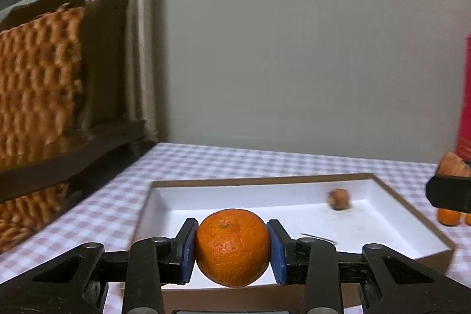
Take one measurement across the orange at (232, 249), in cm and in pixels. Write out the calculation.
Actual size ≈ 3.5 cm
Opposite edges: (232, 208), (232, 287)
Size in pixels = 287 - 208 = 79 px
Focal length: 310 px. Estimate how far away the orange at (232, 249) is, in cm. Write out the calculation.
Depth = focal length × actual size / size in pixels = 310 × 3.5 / 79 = 13.7 cm
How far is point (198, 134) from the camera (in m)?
0.766
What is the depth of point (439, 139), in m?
0.605
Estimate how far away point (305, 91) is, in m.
0.665
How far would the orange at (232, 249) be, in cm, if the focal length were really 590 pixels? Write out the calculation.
Depth = focal length × actual size / size in pixels = 590 × 3.5 / 79 = 26.1 cm
